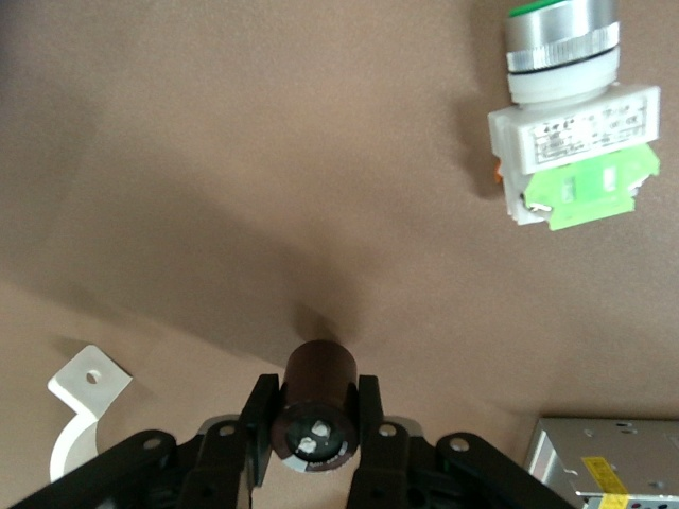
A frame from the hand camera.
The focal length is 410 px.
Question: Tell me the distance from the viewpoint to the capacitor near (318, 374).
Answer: 15.1 centimeters.

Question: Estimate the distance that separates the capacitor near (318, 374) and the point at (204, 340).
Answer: Estimated: 6.2 centimeters.

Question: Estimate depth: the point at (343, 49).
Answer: 12.9 centimeters, roughly.

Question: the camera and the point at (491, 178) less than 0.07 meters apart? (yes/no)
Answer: no

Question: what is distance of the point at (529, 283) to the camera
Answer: 16.6 centimeters from the camera.

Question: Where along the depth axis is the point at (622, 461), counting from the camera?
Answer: Around 18.0 centimeters.

